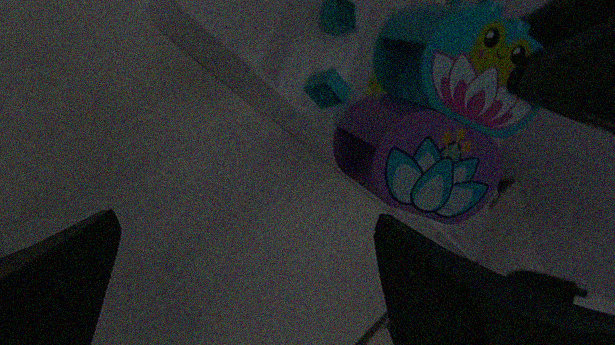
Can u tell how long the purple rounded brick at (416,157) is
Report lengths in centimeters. 6.7cm
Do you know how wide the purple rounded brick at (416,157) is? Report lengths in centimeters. 3.7cm
